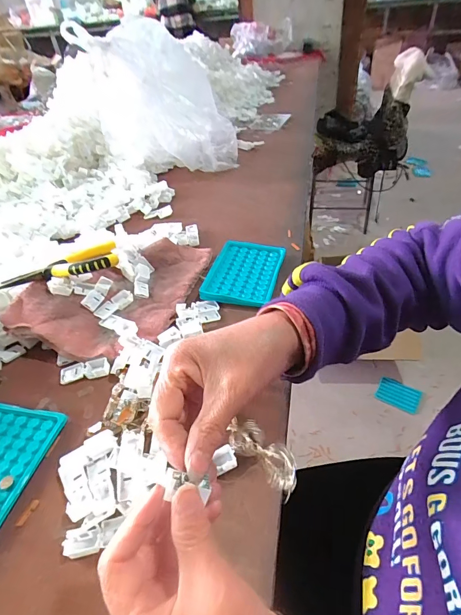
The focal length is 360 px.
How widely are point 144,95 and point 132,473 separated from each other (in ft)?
2.260

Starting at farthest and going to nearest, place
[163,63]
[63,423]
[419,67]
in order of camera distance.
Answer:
[419,67] → [163,63] → [63,423]

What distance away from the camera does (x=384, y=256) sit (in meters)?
0.329

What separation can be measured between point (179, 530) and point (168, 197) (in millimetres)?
671

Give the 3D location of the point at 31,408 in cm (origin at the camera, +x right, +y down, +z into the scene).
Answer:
(-21.7, 11.0, 40.4)

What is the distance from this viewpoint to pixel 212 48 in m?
1.387

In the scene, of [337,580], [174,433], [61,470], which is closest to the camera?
[174,433]

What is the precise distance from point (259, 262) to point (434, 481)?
37.5 cm

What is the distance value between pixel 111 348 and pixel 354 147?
1.645m

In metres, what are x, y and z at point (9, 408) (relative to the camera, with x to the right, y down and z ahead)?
(-0.235, 0.108, 0.395)

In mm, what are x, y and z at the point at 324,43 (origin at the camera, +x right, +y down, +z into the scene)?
(545, -1527, 2123)

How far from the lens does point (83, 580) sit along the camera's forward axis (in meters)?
0.276

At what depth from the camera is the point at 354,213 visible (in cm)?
203.0

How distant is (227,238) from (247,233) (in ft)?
0.147

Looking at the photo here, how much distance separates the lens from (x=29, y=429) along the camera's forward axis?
0.375 meters

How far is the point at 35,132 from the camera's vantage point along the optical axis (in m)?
0.871

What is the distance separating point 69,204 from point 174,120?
27.5cm

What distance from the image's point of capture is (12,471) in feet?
1.117

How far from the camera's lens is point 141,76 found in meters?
0.699

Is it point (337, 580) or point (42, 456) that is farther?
point (337, 580)

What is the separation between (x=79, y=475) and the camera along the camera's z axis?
33.4cm

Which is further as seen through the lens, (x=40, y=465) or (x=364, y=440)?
(x=364, y=440)

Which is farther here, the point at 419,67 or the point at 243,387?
the point at 419,67
